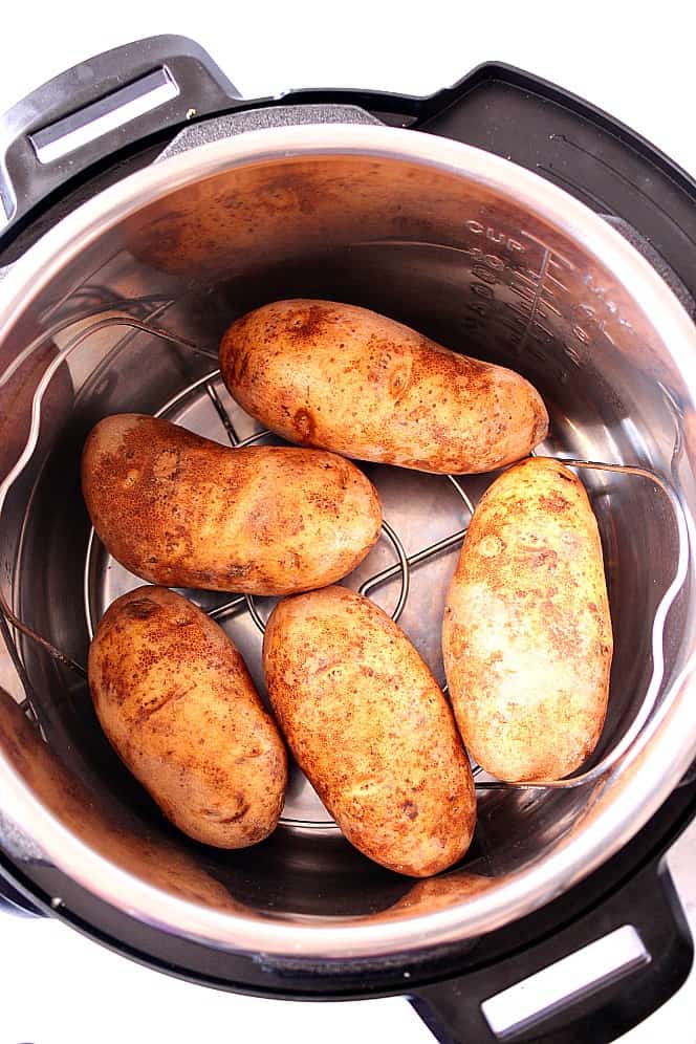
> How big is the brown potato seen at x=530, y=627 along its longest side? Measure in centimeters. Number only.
11.0
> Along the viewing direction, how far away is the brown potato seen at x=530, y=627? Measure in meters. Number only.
0.468
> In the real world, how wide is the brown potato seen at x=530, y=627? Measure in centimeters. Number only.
5.6
